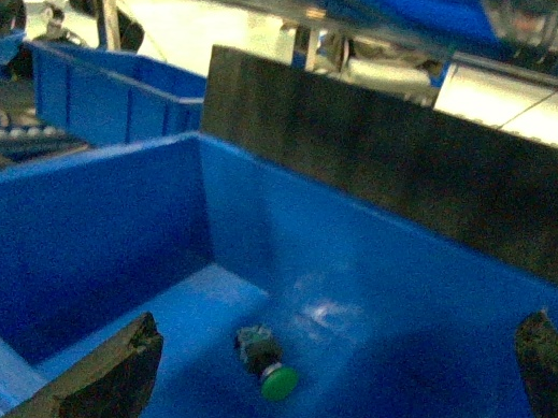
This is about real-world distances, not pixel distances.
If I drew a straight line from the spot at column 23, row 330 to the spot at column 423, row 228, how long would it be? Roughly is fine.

16 in.

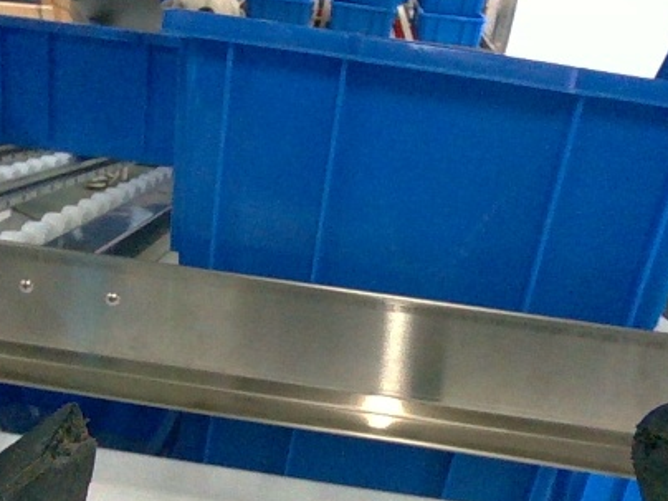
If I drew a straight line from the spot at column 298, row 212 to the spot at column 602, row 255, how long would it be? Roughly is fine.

7 in.

